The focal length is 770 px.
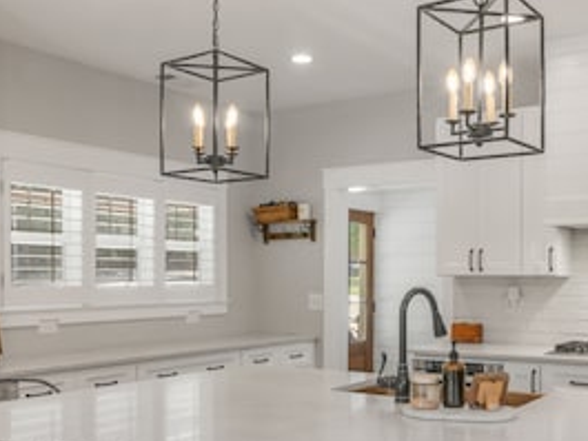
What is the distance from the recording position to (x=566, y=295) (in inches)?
191

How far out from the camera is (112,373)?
450cm

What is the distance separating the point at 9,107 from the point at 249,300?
99.4 inches

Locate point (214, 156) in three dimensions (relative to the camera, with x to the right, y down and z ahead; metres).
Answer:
(-0.28, -0.22, 2.79)

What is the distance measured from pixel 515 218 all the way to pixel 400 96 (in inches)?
58.2

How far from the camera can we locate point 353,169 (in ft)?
19.6

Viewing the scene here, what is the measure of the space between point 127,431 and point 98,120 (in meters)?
3.43

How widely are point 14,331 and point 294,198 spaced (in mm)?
2523

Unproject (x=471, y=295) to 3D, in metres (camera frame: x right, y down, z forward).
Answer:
(1.25, 0.53, 5.28)

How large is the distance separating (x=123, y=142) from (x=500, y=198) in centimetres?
257

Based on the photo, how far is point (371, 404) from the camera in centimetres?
258

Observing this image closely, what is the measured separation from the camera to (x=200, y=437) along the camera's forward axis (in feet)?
6.81

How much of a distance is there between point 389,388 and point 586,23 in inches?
98.4

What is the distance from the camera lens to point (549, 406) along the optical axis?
2.49m

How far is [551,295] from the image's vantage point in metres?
4.92

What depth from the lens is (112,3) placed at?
161 inches

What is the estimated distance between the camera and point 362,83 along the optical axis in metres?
5.59

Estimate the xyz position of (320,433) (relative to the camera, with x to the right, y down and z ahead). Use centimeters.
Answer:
(8, 60, 212)
